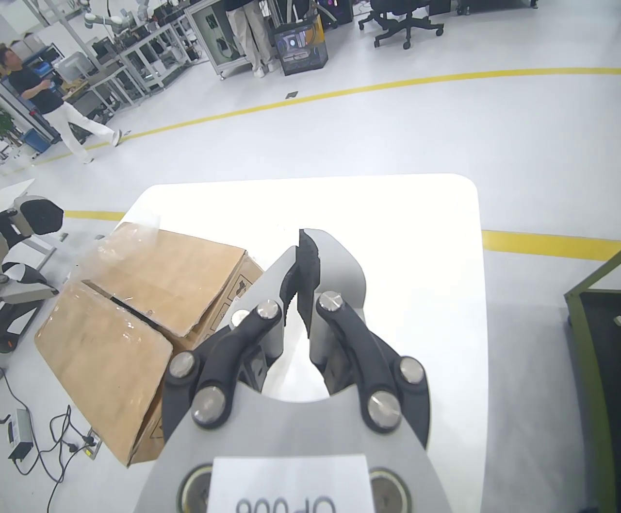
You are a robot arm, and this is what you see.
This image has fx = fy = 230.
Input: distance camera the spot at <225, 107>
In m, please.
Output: Roughly 2.620 m from the viewpoint.
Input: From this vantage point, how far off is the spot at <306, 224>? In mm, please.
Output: It's about 496 mm away.
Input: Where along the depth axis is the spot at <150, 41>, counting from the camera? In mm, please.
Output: Somewhere near 3642 mm.
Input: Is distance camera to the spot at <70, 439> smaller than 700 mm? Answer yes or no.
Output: No
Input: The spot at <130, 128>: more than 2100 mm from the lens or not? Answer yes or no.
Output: Yes
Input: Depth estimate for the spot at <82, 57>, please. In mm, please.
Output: Estimated at 3628 mm.
